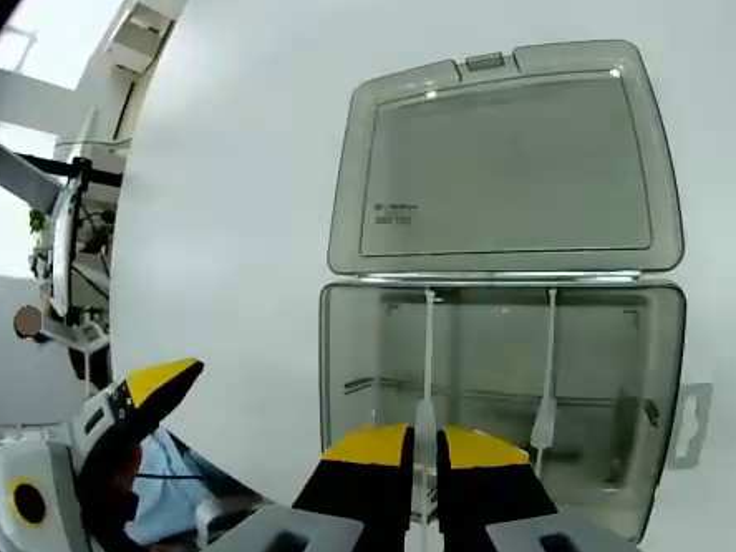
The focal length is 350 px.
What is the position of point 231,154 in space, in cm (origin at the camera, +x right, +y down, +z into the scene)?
(-13.9, -11.7, 31.5)

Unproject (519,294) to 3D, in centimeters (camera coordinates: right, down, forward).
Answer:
(7.4, 0.9, 16.0)

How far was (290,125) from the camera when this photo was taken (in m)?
0.267

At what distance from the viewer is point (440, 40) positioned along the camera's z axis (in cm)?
19.6

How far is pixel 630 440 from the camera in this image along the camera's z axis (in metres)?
0.121

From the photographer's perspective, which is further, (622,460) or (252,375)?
(252,375)

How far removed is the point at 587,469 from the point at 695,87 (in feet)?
0.713

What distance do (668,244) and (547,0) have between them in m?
0.180

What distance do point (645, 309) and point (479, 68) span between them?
0.147m

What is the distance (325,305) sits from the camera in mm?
171

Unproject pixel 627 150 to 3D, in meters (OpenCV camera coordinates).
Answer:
(0.110, -0.056, 0.114)

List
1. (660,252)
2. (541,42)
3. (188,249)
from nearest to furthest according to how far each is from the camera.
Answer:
(660,252)
(541,42)
(188,249)

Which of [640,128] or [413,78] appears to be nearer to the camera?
[640,128]

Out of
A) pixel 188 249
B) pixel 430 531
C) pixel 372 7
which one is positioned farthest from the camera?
pixel 188 249

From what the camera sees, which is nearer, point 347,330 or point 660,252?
point 660,252

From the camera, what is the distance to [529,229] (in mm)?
136

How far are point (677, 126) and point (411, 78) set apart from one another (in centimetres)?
14.9

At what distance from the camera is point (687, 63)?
106 millimetres

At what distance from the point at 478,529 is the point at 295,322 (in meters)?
0.203

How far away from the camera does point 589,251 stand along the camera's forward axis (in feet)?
0.389

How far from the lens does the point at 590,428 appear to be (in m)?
0.133

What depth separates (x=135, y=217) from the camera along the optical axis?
1.579ft

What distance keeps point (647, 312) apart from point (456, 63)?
6.27 inches
